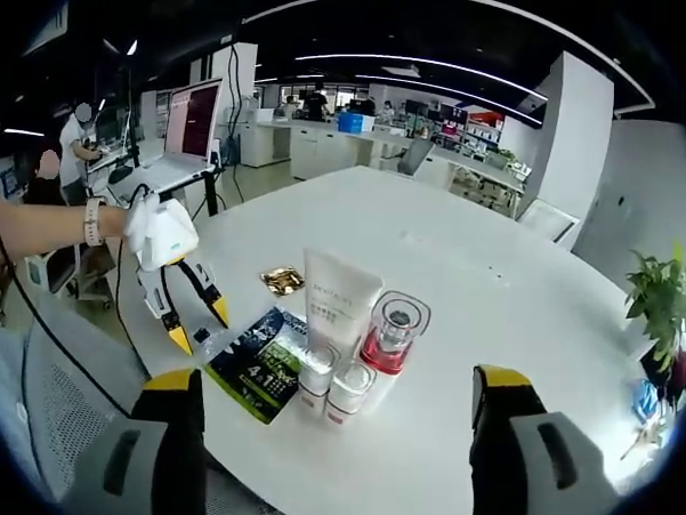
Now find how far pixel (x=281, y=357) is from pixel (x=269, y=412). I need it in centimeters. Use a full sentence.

Pixel (x=269, y=412) and pixel (x=281, y=357) are 7.7 centimeters apart.

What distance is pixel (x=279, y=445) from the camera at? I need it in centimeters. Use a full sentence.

The depth at pixel (x=279, y=445) is 18.8 centimeters.

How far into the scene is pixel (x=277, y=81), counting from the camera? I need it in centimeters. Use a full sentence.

Pixel (x=277, y=81) appears at a camera distance of 482.7 centimeters.

